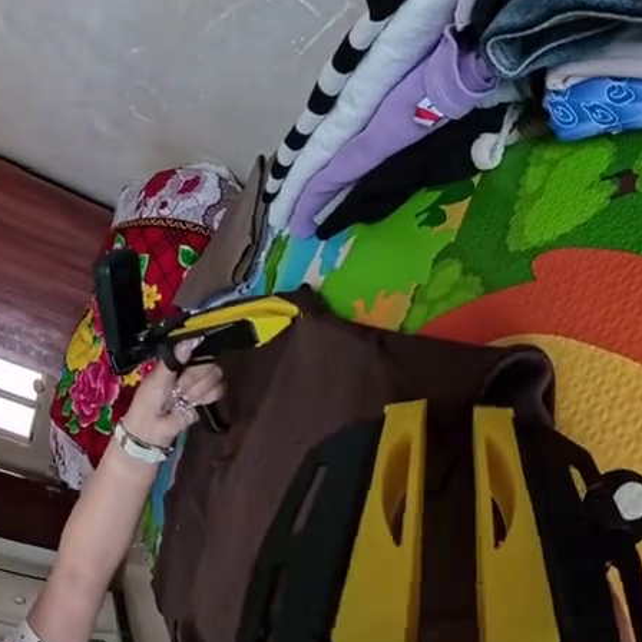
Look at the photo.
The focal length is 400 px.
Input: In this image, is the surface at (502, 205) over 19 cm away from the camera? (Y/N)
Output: Y.
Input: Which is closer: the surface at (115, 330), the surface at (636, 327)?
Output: The surface at (636, 327).
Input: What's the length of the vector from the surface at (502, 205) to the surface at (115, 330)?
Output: 35.6 cm.
